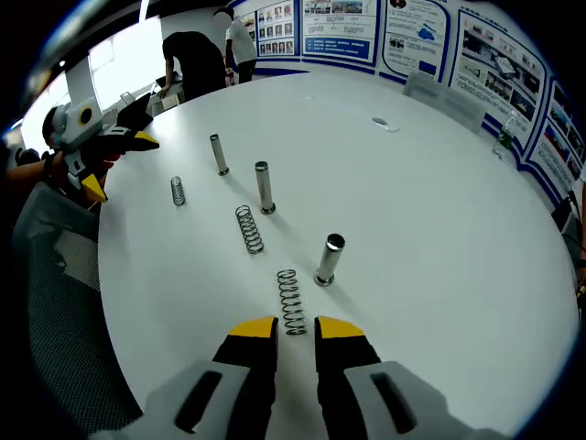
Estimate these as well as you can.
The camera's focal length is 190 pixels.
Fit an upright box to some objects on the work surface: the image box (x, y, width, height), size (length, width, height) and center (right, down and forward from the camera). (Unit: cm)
silver metal pin: [314, 234, 31, 53], [1.2, 1.2, 6.0], [2.5, 3.3, 13.2] cm
silver metal pin: [255, 161, 21, 53], [1.2, 1.1, 5.8], [-2.6, -2.8, 18.3] cm

